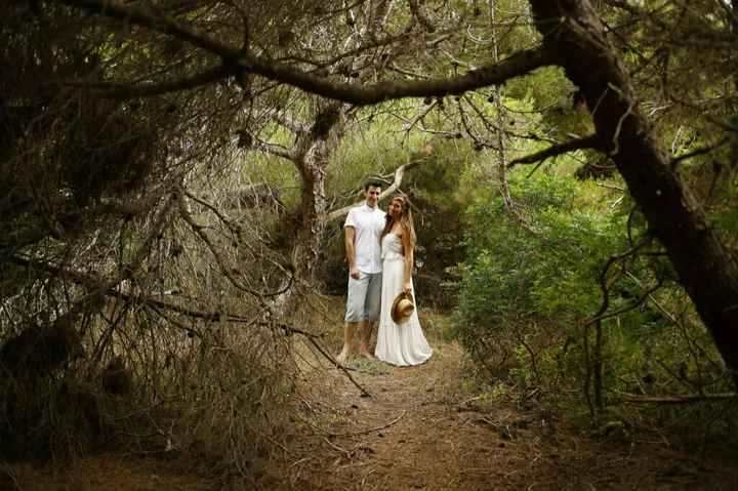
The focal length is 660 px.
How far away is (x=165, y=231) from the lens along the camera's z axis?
150 inches

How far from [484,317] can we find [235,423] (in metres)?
2.97

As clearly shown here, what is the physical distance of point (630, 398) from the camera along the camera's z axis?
10.3ft

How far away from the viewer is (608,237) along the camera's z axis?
14.1 feet

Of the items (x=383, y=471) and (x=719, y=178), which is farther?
(x=383, y=471)

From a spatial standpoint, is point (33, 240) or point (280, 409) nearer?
point (33, 240)

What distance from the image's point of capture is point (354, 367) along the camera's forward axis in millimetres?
7172

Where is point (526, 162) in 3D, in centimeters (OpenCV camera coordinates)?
(59, -31, 246)

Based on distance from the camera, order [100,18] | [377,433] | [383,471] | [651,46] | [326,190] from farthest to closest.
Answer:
[326,190]
[377,433]
[383,471]
[651,46]
[100,18]

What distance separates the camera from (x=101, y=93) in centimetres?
231

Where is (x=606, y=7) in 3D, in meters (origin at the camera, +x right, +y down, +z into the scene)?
(1.34, -1.35, 3.72)

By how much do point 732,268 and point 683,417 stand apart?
3.52 ft

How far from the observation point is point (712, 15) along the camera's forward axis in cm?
299

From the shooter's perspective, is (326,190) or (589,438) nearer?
(589,438)

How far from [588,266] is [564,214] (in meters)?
2.24

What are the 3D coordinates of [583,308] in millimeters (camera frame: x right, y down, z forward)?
(1354, 394, 4145)

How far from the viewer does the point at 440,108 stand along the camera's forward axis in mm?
3928

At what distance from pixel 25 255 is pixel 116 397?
0.96 m

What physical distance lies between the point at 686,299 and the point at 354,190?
6758 mm

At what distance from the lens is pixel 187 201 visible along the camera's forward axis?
171 inches

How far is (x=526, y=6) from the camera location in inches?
200

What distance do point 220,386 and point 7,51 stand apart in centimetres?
199

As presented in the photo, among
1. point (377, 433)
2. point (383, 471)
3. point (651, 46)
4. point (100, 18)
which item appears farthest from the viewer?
point (377, 433)
